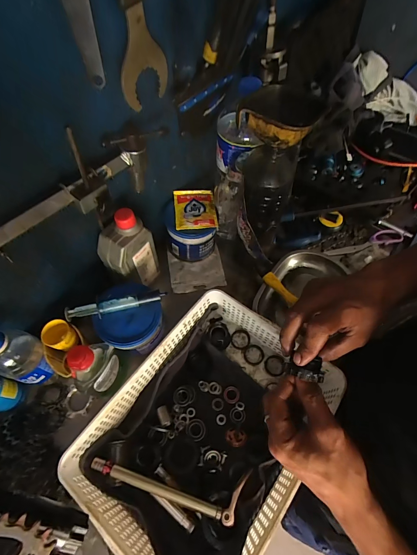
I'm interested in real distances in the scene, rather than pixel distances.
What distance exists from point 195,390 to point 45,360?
0.23 m

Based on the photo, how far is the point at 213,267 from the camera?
23.71 inches

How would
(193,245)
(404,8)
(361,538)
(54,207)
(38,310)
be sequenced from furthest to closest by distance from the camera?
1. (404,8)
2. (193,245)
3. (38,310)
4. (54,207)
5. (361,538)

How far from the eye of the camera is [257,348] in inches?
19.51

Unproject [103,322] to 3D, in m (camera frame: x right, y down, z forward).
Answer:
(-0.159, 0.069, 0.432)

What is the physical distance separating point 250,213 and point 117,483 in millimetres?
435

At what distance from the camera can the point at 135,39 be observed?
1.074ft

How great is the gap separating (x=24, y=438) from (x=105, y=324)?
20.1cm

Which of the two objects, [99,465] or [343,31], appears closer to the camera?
[99,465]

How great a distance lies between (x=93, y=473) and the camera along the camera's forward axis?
1.264 ft

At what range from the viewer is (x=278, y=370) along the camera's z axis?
48.2 centimetres

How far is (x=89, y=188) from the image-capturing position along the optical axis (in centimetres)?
34.8

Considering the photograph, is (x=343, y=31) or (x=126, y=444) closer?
(x=126, y=444)

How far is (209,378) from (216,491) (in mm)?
152

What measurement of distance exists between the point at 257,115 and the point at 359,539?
42.9cm

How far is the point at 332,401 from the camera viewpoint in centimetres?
39.5

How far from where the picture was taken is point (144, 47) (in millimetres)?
339

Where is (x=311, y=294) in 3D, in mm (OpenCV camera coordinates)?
(114, 19, 315)

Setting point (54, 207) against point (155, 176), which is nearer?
point (54, 207)

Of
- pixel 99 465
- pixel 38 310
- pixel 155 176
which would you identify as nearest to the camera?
pixel 99 465

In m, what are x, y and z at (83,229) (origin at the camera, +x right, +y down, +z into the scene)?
(-0.188, -0.072, 0.428)

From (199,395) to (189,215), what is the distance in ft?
1.05

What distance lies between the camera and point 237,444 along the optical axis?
0.41 m
